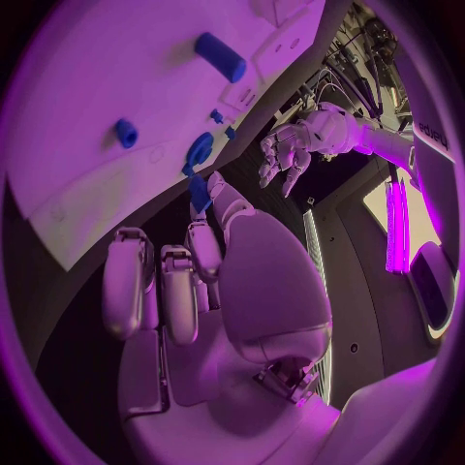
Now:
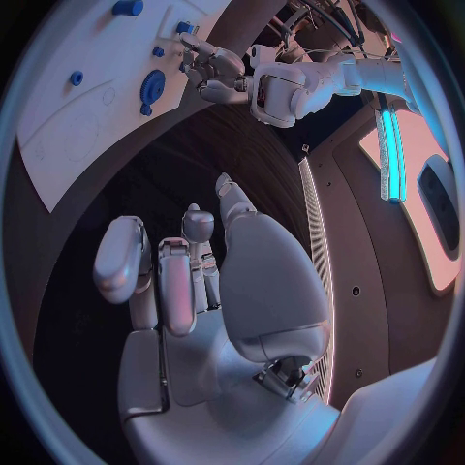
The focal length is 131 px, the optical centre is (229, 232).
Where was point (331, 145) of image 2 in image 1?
[336, 200]
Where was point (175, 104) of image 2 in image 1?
[211, 162]
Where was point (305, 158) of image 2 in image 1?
[310, 211]
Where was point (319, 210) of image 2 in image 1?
[321, 263]
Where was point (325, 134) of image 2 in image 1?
[330, 188]
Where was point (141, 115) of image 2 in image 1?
[182, 174]
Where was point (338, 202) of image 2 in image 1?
[340, 258]
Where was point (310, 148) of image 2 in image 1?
[315, 201]
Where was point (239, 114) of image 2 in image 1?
[254, 164]
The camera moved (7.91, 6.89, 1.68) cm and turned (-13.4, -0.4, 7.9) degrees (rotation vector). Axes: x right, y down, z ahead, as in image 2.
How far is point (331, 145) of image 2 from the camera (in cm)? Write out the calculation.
Match in image 1: (336, 200)
Lens distortion: too large to triangulate
Estimated depth ~ 189.3 cm
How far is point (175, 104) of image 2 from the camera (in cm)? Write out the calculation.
Match in image 1: (211, 162)
Lens distortion: too large to triangulate
Estimated depth ~ 29.6 cm
